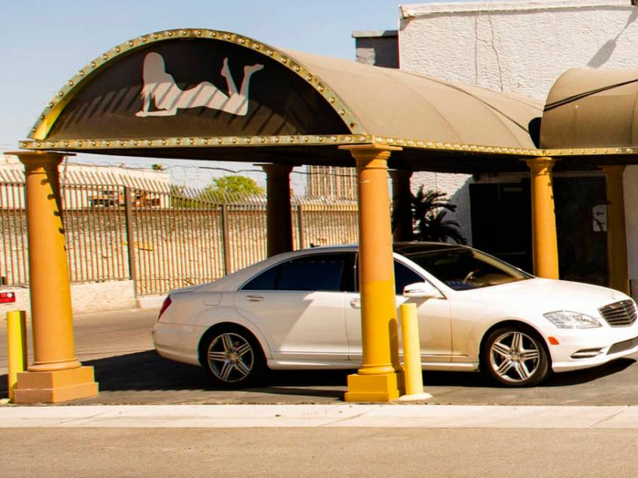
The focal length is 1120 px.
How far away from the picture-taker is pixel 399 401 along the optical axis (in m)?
11.0

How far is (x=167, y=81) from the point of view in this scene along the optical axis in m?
11.8

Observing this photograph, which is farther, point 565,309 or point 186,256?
point 186,256

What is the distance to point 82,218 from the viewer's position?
24812 millimetres

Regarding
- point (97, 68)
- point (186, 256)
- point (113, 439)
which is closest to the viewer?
point (113, 439)

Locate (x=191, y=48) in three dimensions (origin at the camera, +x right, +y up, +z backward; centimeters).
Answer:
(-133, 199, -1165)

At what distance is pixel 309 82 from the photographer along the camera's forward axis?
36.4 ft

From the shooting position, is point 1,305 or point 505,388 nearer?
point 505,388

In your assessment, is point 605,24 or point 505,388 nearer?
point 505,388

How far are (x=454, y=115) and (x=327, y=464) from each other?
6.02m

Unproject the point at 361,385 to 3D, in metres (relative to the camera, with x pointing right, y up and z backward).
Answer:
(0.42, -1.46, -11.18)

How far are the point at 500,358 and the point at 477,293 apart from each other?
0.75 metres

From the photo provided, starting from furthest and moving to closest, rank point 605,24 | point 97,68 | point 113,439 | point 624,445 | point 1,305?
point 1,305
point 605,24
point 97,68
point 113,439
point 624,445

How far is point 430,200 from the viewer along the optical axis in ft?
63.2

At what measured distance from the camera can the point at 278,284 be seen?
12.7 metres

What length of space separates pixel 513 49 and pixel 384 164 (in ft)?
30.5

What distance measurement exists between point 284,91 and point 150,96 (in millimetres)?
1527

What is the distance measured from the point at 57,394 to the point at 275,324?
8.15 ft

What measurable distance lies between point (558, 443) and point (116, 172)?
47.2 metres

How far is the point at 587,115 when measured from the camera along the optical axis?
570 inches

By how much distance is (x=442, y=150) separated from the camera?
12.5 m

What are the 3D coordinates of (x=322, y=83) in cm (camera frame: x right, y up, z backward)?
(4, 154, -1106)

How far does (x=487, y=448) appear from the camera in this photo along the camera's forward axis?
850 centimetres
